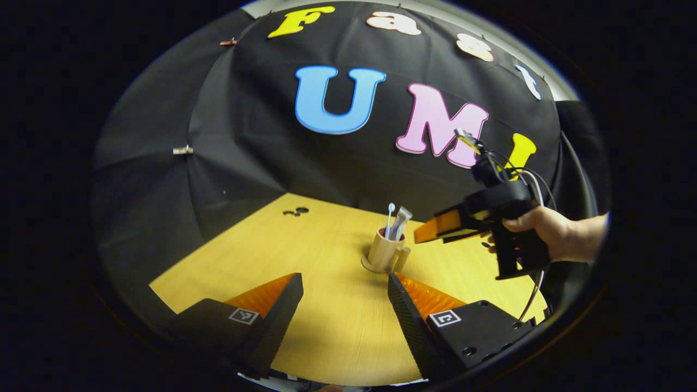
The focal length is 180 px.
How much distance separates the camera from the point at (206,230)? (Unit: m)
0.556 metres

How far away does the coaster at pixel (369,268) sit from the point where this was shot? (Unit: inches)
16.4 inches

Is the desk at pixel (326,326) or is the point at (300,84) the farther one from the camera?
The point at (300,84)

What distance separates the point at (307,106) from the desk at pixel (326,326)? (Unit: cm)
72.8 centimetres

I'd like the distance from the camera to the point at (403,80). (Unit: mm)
473 millimetres

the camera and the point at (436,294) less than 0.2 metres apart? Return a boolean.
True

